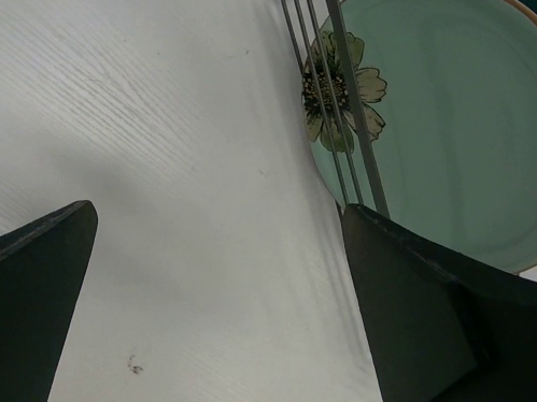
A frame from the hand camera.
The separation between the fingertips and the mint-green plate at 471,95 measures 17.7 centimeters.
For the fingers to line up with the painted flower, the hand should shift 9.8 centimeters right.
The forward distance from the fingertips along the tool axis to the painted flower is 14.1 centimeters.
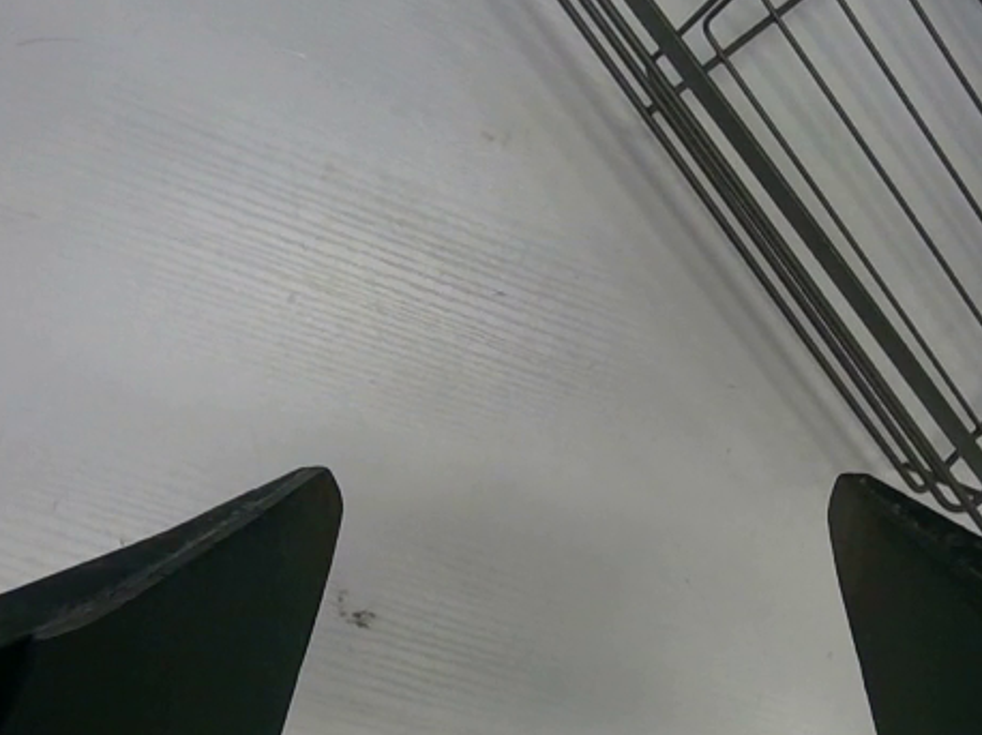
The separation between the fingertips and the rack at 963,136 measures 30.5 centimeters.
